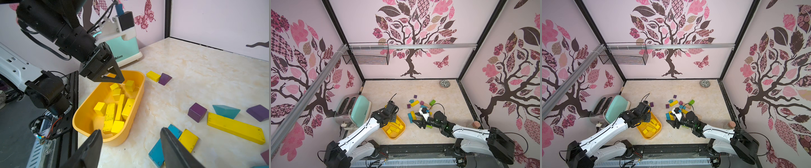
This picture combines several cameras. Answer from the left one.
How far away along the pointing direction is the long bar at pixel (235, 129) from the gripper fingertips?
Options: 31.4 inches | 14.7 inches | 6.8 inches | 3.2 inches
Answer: 3.2 inches
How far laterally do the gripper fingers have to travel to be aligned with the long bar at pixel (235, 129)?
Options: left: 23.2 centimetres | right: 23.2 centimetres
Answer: right: 23.2 centimetres
